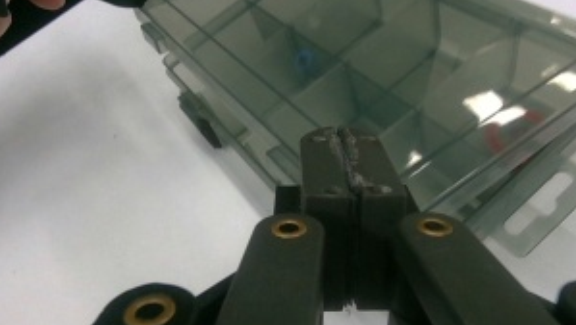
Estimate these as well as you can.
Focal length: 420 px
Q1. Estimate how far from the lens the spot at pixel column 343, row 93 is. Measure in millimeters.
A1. about 214 mm

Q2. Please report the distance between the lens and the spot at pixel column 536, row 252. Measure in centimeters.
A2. about 16.7 cm

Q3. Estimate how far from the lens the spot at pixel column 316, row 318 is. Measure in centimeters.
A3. about 5.4 cm

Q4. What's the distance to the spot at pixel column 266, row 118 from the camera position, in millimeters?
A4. about 196 mm

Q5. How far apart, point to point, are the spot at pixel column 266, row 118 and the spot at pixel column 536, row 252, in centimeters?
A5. about 13.0 cm

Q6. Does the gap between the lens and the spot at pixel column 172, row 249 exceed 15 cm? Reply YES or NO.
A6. YES

